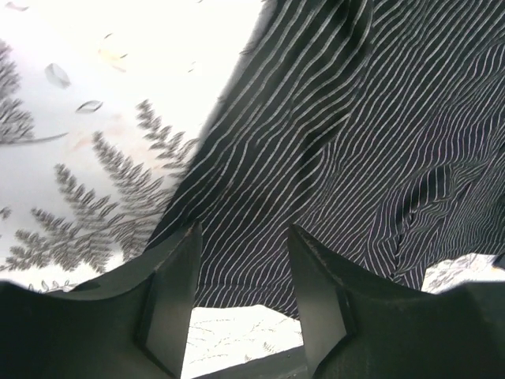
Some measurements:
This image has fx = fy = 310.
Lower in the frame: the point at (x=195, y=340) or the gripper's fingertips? The point at (x=195, y=340) is lower in the frame.
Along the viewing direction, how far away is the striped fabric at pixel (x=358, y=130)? I'd estimate 0.153 m.
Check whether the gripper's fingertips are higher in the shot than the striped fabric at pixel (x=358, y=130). No.
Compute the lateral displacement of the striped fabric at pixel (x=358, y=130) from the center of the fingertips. My estimate is 0.057 m to the right.
